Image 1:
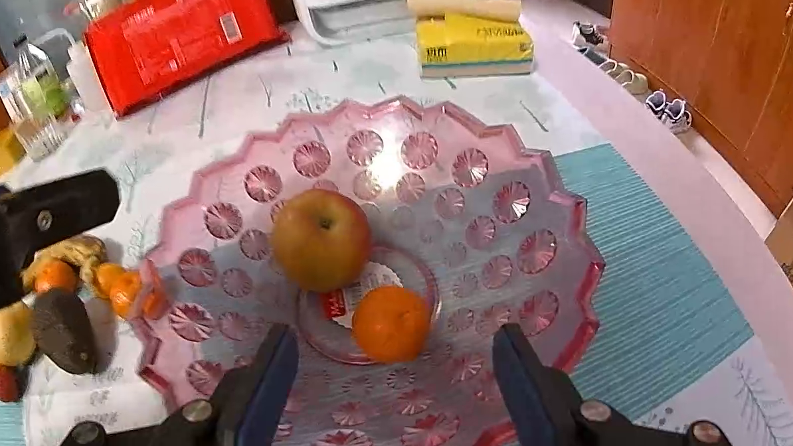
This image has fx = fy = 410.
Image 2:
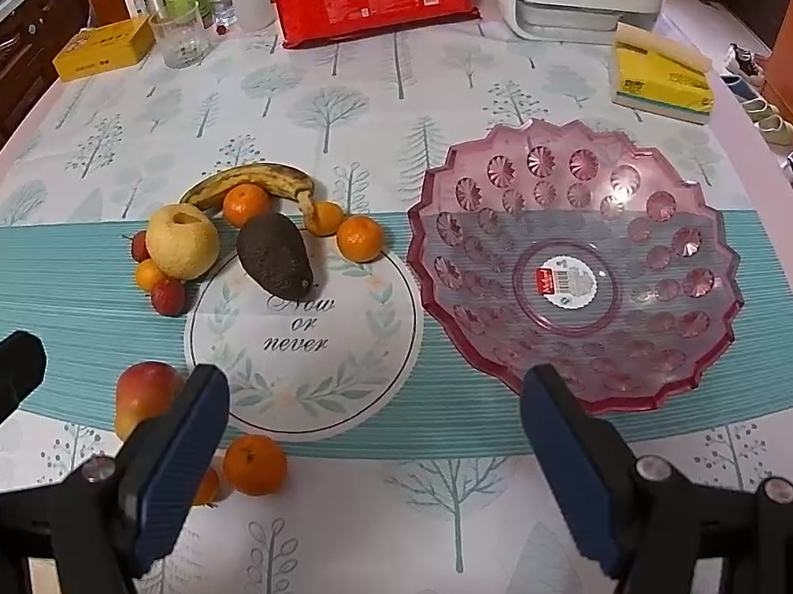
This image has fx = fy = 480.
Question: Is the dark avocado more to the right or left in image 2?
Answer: left

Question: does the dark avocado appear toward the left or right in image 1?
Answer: left

